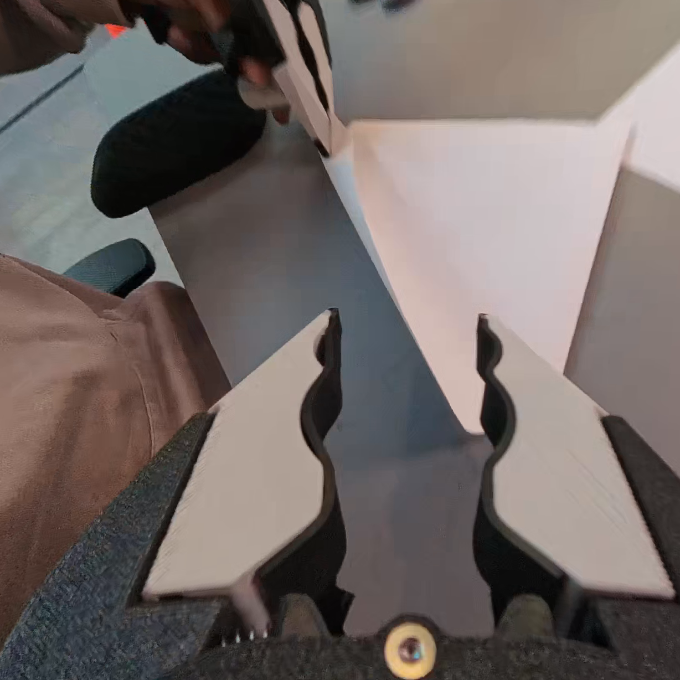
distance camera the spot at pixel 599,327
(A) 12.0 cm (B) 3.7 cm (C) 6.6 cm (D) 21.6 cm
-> D
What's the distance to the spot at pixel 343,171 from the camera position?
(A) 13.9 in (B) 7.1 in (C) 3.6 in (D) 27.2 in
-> A
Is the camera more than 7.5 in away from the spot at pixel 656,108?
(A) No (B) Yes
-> B
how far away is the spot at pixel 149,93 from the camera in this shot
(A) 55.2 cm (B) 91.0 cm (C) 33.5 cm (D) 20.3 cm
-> A
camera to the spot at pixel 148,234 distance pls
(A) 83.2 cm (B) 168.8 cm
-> B
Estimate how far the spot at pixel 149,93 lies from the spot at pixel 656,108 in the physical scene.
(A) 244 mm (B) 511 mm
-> B
